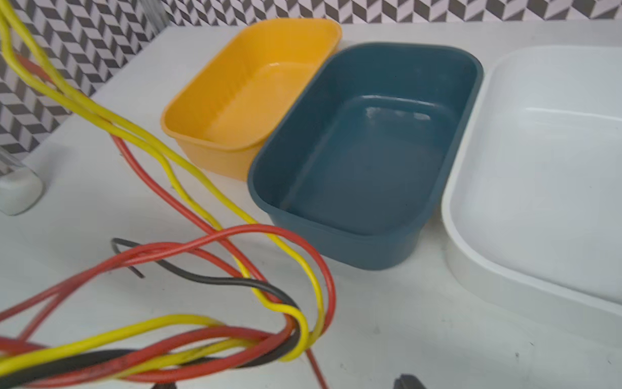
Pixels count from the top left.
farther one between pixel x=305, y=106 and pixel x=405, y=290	pixel x=305, y=106
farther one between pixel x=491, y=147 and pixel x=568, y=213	pixel x=491, y=147
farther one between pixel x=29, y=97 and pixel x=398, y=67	pixel x=29, y=97
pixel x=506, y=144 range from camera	35.8 cm
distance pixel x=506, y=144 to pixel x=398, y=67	13.5 cm
